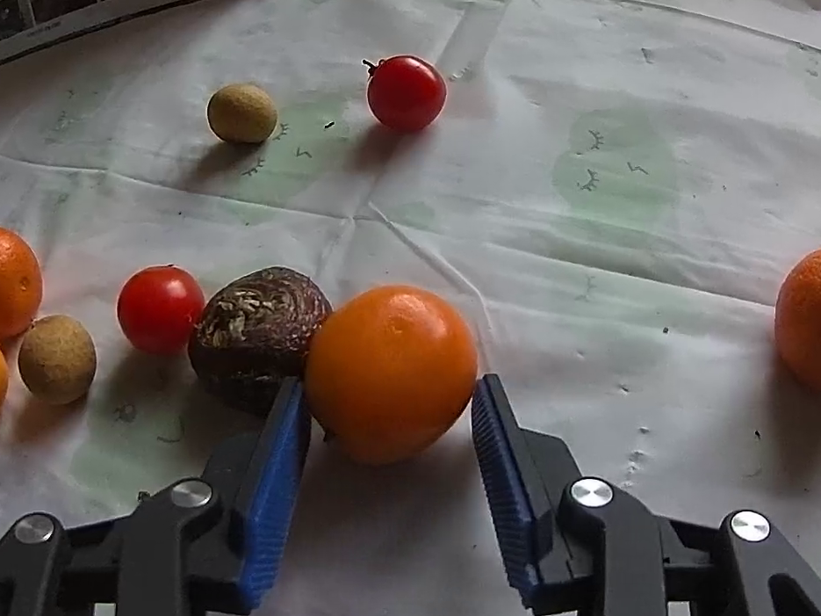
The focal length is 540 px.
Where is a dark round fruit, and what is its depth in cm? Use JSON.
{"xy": [252, 337], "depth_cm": 12.9}
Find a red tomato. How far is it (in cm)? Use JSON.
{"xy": [159, 301], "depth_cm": 14.0}
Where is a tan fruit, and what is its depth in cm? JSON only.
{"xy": [56, 361], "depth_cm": 13.1}
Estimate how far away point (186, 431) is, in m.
0.135
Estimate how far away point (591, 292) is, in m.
0.147
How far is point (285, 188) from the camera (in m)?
0.191
